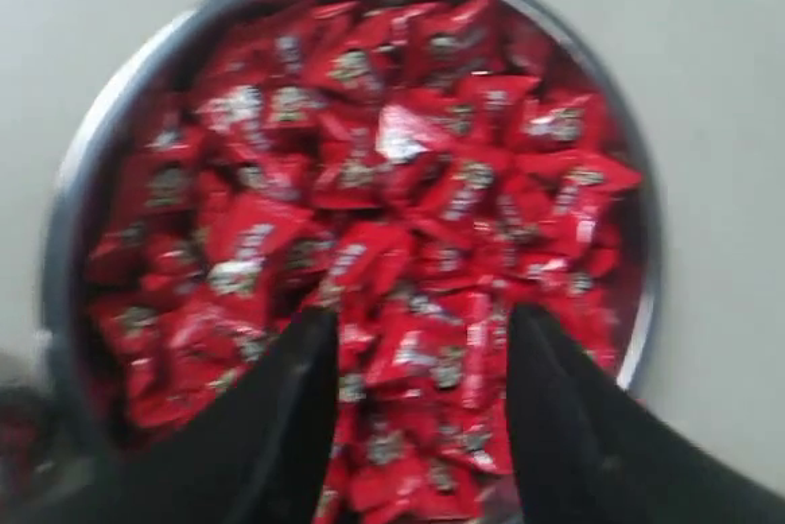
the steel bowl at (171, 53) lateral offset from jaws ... 3 inches left
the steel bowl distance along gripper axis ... 5 inches
